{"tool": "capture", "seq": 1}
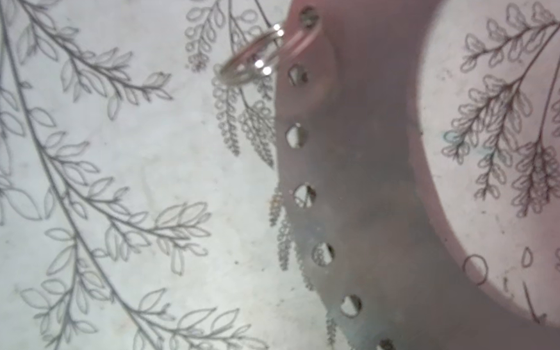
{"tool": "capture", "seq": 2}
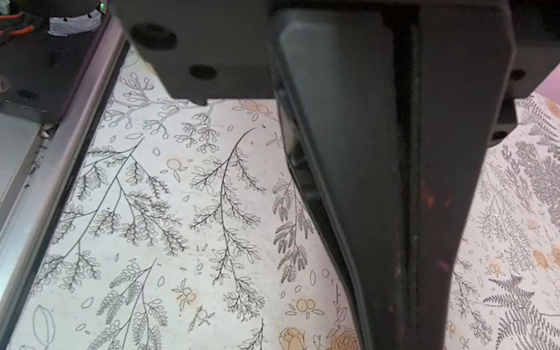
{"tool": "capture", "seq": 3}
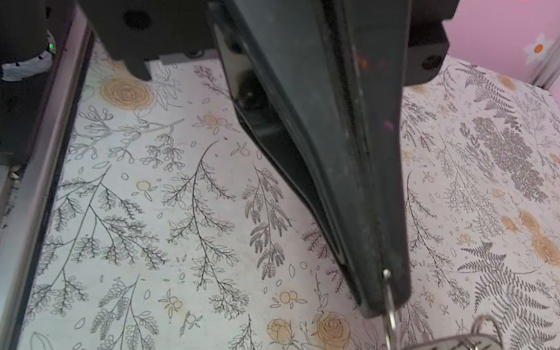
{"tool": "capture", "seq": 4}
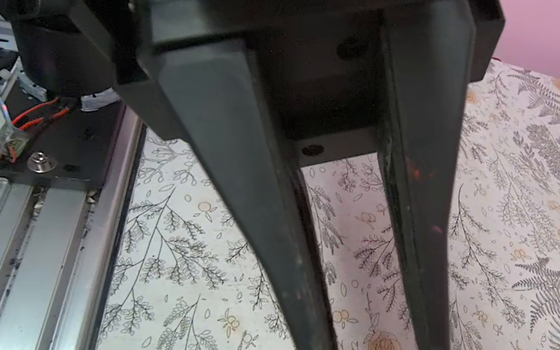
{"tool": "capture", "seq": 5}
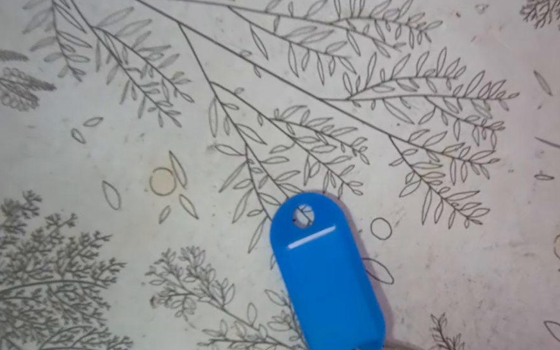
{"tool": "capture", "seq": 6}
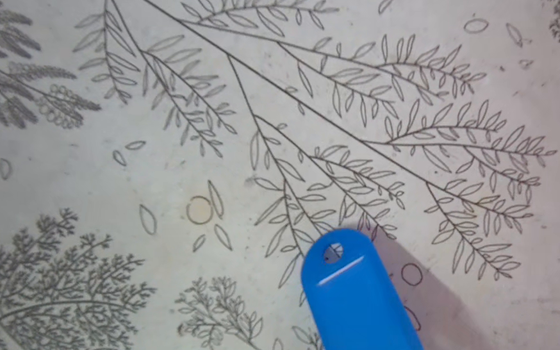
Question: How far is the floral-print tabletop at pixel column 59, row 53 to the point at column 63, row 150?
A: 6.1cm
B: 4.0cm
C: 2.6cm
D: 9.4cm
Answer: C

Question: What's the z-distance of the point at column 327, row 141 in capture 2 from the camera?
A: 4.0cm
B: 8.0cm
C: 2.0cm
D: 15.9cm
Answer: B

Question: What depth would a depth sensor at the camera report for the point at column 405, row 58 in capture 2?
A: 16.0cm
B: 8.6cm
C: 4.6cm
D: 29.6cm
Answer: B

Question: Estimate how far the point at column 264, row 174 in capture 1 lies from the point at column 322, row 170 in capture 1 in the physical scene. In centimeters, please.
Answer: 1.3cm

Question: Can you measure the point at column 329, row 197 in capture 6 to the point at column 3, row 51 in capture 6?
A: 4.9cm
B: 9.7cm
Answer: B

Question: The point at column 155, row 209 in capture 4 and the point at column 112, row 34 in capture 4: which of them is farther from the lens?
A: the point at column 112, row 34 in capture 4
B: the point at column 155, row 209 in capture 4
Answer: B

